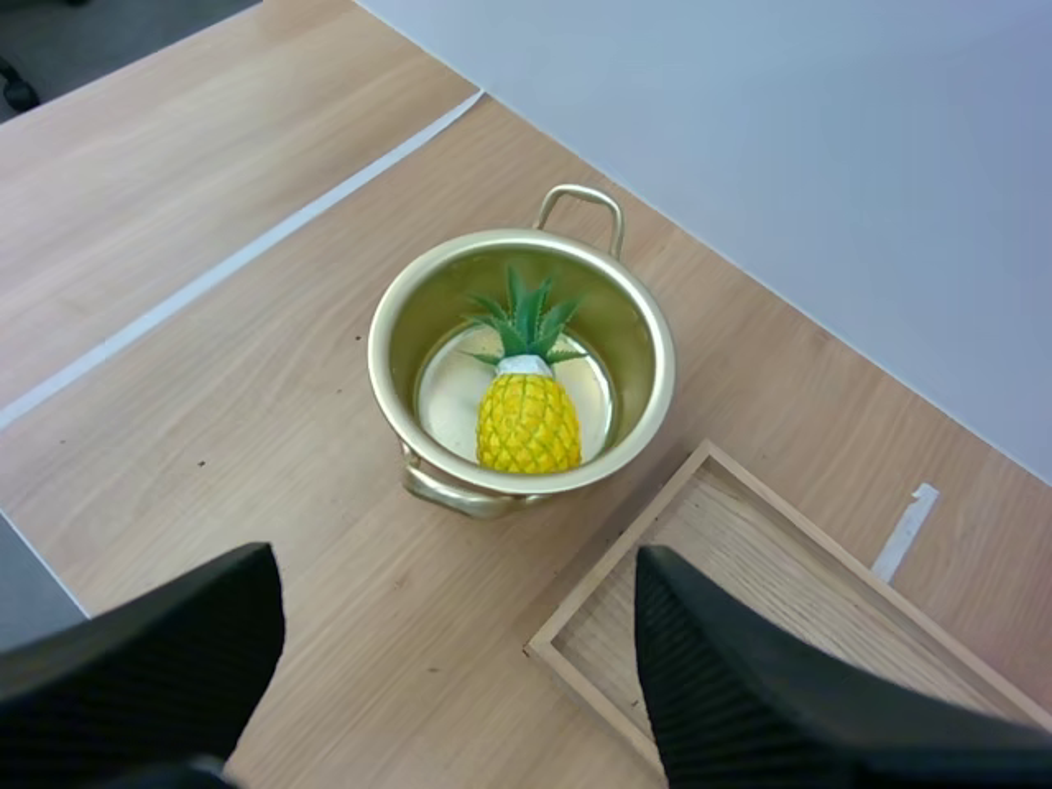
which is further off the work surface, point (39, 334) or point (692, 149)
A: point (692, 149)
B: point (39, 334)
A
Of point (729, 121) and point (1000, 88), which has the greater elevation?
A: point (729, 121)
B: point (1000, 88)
B
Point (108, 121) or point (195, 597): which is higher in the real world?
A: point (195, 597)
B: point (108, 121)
A
